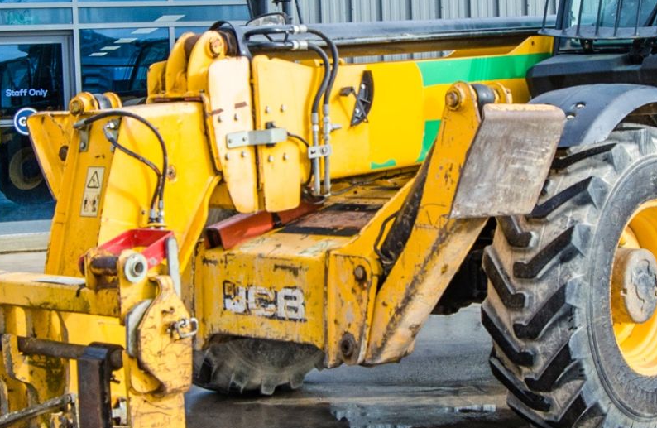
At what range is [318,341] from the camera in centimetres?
602

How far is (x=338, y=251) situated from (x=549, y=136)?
964 mm

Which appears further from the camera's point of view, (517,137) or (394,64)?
(394,64)

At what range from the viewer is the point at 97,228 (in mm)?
5742

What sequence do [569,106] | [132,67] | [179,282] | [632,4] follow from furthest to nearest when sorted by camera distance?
[132,67]
[632,4]
[569,106]
[179,282]

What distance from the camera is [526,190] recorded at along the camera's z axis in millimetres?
5905

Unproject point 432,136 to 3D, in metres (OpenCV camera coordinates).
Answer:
(0.50, -0.38, 7.16)

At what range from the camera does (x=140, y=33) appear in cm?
1704

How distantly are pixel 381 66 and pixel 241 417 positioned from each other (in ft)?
6.03

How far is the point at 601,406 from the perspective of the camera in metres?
5.98

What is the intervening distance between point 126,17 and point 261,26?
1086cm

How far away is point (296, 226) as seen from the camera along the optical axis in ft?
21.3

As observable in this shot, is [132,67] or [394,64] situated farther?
[132,67]

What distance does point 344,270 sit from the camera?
591 centimetres

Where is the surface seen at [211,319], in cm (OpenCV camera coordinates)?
(-51, 45, 637)

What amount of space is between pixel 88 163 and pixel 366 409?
84.4 inches

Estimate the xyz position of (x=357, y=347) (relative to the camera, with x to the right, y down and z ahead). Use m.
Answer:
(0.12, 0.53, 5.87)

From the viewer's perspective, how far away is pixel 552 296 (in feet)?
19.1

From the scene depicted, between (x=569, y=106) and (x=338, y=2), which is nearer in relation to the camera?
(x=569, y=106)

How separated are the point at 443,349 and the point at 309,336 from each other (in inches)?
121

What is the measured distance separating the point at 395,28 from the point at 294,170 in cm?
113

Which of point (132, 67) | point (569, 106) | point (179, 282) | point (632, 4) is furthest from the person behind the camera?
point (132, 67)

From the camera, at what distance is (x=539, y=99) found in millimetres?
6645
